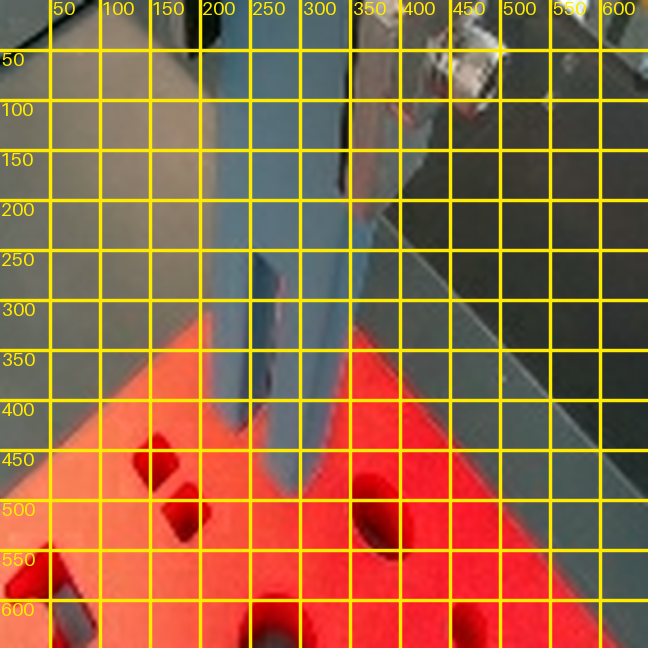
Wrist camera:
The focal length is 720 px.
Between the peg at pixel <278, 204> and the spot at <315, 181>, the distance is 1.5 centimetres.
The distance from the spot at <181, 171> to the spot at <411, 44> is 39.8 centimetres.
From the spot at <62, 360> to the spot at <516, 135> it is 28.1 centimetres.
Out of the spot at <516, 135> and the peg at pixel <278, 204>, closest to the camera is the peg at pixel <278, 204>.
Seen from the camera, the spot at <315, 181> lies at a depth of 14.8 centimetres.
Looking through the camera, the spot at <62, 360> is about 41.7 centimetres away.
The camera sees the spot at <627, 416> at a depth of 42.4 centimetres.
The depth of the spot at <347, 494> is 35.8 centimetres.
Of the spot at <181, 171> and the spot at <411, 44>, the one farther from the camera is the spot at <181, 171>.
